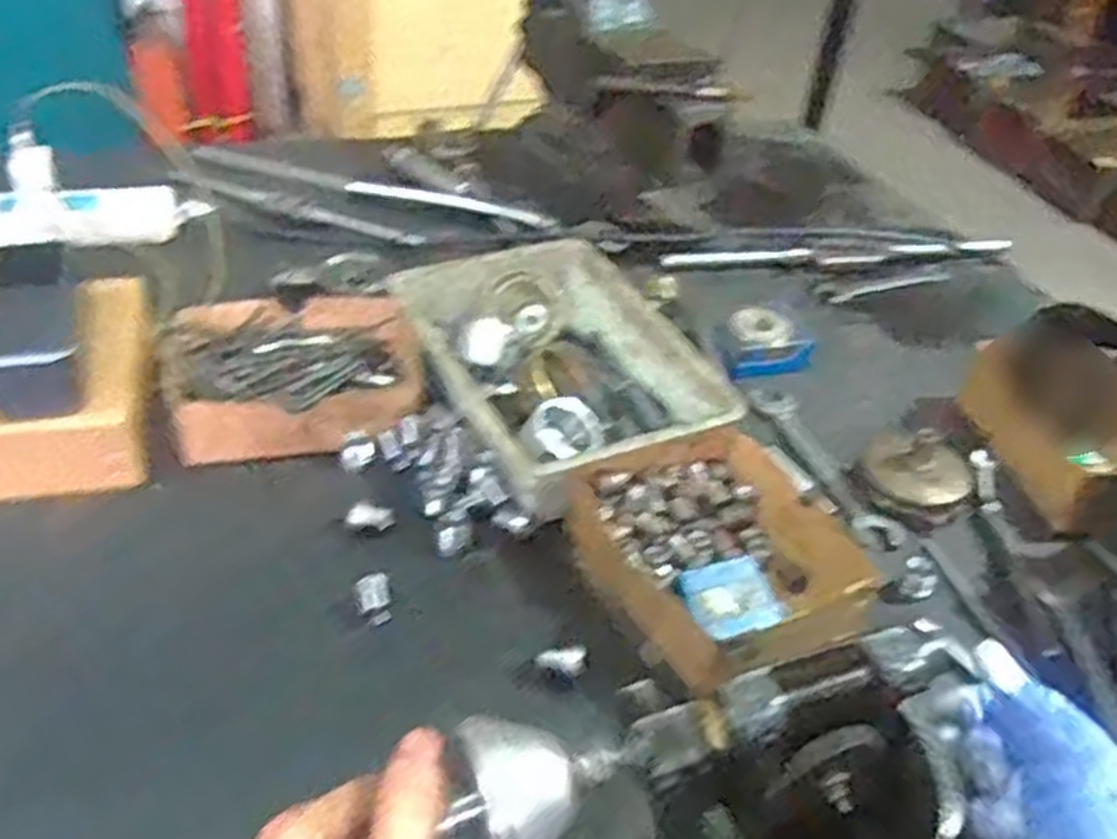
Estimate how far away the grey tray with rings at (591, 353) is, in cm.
73.4
